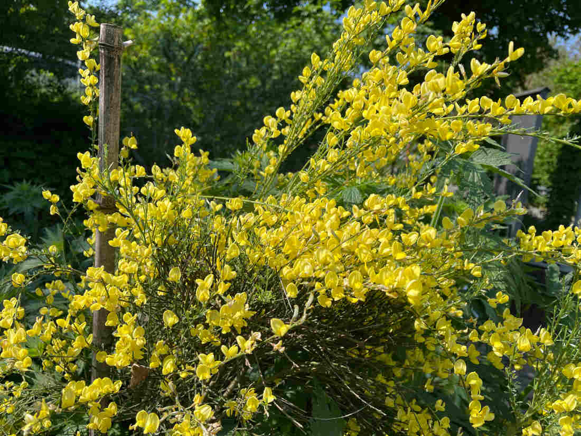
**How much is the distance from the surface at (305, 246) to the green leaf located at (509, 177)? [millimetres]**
377 millimetres

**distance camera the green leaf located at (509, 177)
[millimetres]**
818 millimetres

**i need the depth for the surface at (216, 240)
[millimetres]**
649 millimetres

